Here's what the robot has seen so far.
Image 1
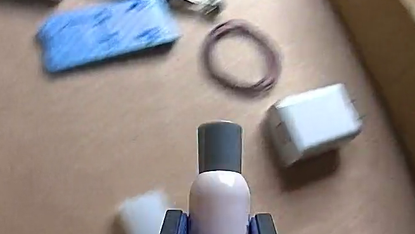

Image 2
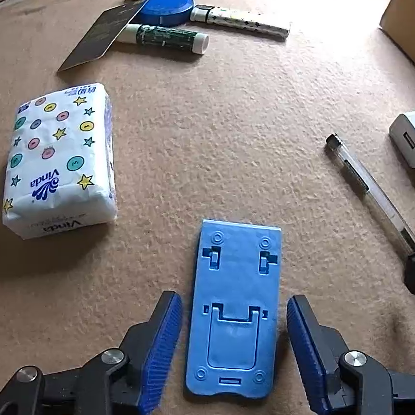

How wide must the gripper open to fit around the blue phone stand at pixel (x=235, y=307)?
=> 37 mm.
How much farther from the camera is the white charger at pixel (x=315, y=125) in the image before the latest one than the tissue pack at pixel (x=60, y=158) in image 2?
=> 103 mm.
